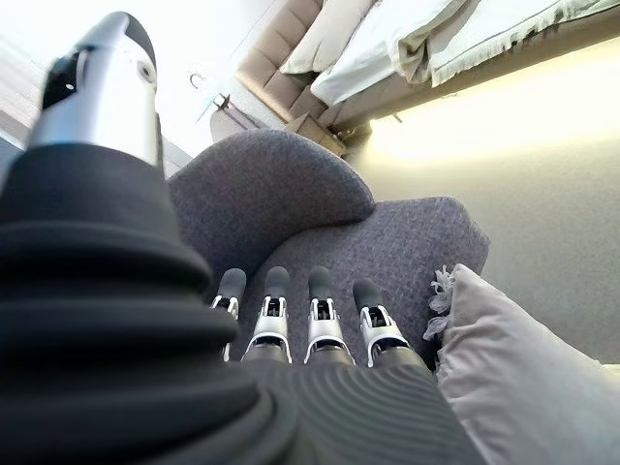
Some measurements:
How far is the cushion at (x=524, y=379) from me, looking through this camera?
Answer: It's 327 mm away.
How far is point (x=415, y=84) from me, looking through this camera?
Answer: It's 1140 mm away.
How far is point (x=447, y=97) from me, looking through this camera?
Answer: It's 1081 mm away.
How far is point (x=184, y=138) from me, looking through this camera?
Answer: It's 1715 mm away.
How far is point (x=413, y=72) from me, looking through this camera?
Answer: It's 1083 mm away.
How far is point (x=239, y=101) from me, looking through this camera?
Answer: It's 1824 mm away.
